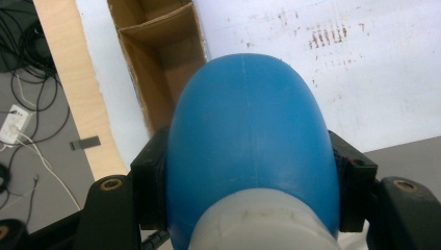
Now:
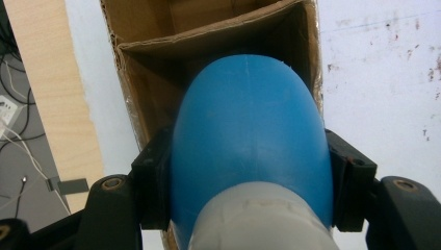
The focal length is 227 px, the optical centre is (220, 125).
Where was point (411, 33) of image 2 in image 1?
[294, 20]
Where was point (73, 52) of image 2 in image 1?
[86, 49]
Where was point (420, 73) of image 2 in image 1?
[304, 44]
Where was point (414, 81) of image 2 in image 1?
[301, 49]
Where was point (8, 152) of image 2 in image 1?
[21, 155]
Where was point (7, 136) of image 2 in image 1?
[20, 140]
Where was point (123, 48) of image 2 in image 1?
[123, 31]
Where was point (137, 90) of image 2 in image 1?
[128, 49]
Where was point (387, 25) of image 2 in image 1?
[279, 16]
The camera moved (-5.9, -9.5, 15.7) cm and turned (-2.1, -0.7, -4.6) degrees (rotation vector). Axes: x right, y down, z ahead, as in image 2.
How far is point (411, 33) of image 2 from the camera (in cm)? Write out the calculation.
Match in image 1: (294, 20)
Lens distortion: small
With the camera's turn undone = (294, 20) rotated by (2.1, 0.7, 4.6) degrees = (307, 16)
Shift in x = 307 - 411 = -104 px
Pixels from centre = 307 - 220 = 87 px
Depth = (focal length * move right - pixels from centre * move ahead) / shift = (227 * (-5.9) - 87 * 15.7) / (-104) = (-1339.3 - 1365.9) / (-104) = -2705.2 / (-104) = 26.0 cm
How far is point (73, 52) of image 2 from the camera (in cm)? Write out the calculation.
Match in image 1: (86, 49)
Lens distortion: small
With the camera's turn undone = (86, 49) rotated by (2.1, 0.7, 4.6) degrees = (95, 30)
Shift in x = 95 - 73 = 22 px
Pixels from centre = 95 - 220 = -125 px
Depth = (focal length * move right - pixels from centre * move ahead) / shift = (227 * (-5.9) - (-125) * 15.7) / 22 = (-1339.3 - (-1962.5)) / 22 = 623.2 / 22 = 28.3 cm
